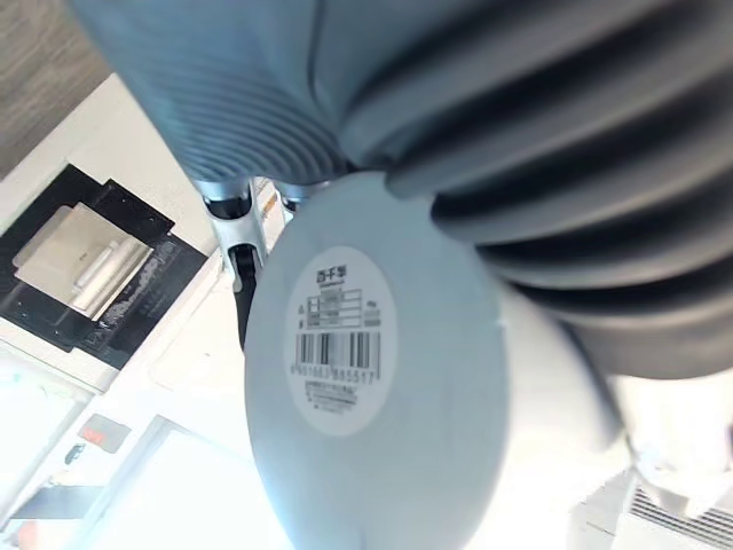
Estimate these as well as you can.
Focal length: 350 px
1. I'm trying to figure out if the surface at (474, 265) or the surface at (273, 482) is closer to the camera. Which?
In the depth comparison of the surface at (474, 265) and the surface at (273, 482), the closer one is the surface at (474, 265).
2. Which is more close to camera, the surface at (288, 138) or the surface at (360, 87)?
Between the surface at (288, 138) and the surface at (360, 87), the one that comes first in depth is the surface at (360, 87).
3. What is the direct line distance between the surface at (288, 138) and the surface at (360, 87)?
Measured in 3D, the distance from the surface at (288, 138) to the surface at (360, 87) is 2.9 cm.
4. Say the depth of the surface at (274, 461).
The camera's distance to the surface at (274, 461) comes out to 9.4 cm.
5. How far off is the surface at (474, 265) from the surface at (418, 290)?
The distance separating the surface at (418, 290) and the surface at (474, 265) is roughly 1.2 cm.
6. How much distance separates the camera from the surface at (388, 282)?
The surface at (388, 282) appears at a camera distance of 7.4 cm.
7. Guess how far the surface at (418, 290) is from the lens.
The surface at (418, 290) sits 6.9 cm from the camera.
